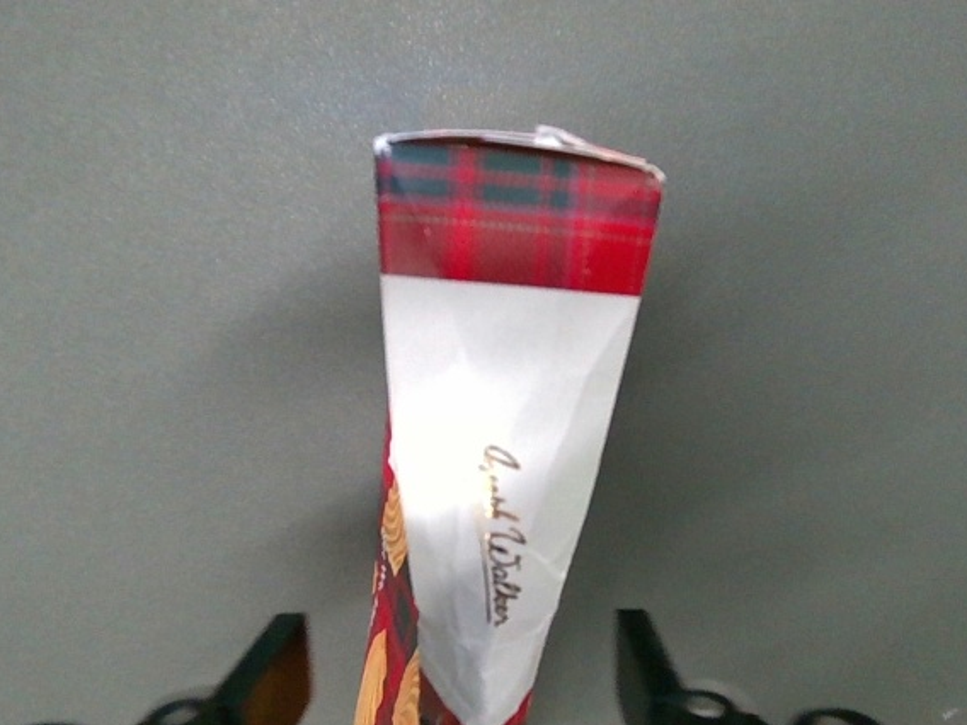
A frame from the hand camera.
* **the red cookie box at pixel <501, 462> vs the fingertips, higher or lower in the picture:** Higher
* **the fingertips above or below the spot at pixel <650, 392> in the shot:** Below
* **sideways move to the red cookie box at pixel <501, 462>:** Right by 0.011 metres
